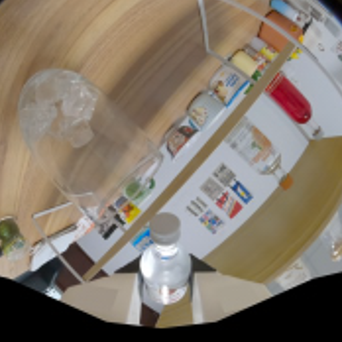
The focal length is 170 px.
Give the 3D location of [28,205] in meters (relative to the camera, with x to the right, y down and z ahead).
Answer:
(-0.237, 0.057, 0.208)

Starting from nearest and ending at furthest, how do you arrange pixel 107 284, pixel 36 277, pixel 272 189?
pixel 107 284
pixel 36 277
pixel 272 189

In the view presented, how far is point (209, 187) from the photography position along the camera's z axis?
1.983 m

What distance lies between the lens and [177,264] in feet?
0.318

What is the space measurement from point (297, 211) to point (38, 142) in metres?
0.309

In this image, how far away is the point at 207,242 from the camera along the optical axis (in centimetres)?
205.6

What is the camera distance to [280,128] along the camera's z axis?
5.674 feet

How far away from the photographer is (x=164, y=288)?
0.310 feet

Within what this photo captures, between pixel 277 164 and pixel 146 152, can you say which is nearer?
pixel 146 152

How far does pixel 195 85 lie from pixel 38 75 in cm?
44.0

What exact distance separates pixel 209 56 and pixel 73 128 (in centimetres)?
41.8

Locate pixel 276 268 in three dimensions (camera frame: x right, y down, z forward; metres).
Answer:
(0.133, 0.119, 0.156)

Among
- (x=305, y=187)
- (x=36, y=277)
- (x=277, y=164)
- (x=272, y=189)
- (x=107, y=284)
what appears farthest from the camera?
(x=272, y=189)

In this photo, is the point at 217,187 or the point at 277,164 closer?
the point at 277,164

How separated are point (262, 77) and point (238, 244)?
0.280 m

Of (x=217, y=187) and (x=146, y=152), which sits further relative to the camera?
(x=217, y=187)

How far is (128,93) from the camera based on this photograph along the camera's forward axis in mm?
250

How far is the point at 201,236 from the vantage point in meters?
2.065

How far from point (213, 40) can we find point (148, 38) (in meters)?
0.218

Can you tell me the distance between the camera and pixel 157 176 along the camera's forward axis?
211.2 centimetres

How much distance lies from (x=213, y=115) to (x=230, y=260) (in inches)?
16.48

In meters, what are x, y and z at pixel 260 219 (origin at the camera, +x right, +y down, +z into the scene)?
(0.175, 0.092, 0.292)

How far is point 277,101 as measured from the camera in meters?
0.167
